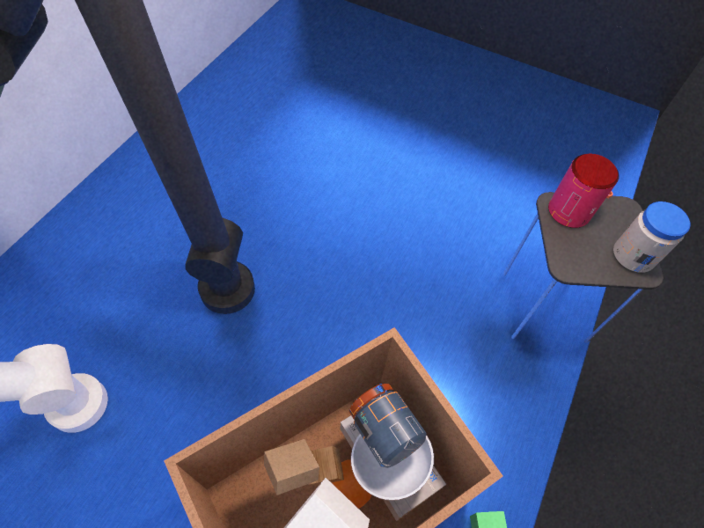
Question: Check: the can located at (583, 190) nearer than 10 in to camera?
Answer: No

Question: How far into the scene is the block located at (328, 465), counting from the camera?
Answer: I'd estimate 31.3 in.

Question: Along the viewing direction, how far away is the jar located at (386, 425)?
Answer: Maybe 29.0 in.

